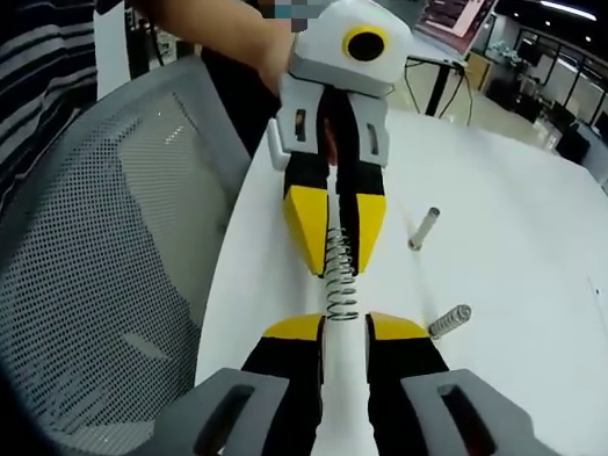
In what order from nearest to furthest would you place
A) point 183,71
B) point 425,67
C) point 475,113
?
point 183,71
point 475,113
point 425,67

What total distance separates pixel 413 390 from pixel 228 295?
0.642 ft

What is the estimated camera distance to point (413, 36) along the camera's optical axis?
0.56 m

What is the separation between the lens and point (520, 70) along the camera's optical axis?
247.0 cm

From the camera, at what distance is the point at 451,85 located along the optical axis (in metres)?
3.01

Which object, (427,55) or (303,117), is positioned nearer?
(303,117)

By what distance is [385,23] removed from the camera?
0.10 m

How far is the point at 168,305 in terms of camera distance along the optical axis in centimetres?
20.0

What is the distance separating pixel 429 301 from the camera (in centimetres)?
21.3

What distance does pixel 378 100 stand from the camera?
6.42 inches

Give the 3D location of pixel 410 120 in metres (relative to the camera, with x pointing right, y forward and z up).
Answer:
(0.230, 0.469, 0.238)

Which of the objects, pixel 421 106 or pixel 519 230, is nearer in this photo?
pixel 519 230

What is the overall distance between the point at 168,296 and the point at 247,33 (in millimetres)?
263

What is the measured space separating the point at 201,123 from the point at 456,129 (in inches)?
21.28

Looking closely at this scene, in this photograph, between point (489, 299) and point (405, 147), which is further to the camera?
point (405, 147)

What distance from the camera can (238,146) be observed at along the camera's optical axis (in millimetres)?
336

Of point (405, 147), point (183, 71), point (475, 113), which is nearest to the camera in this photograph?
point (183, 71)

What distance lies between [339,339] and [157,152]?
24.7 cm

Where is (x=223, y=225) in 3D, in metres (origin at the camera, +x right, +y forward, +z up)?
(-0.101, 0.296, 0.002)

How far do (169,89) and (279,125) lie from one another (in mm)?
182

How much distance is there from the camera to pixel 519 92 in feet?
8.87

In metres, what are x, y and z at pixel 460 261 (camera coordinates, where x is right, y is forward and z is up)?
(0.178, 0.242, -0.042)

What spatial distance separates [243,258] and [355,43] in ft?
0.69
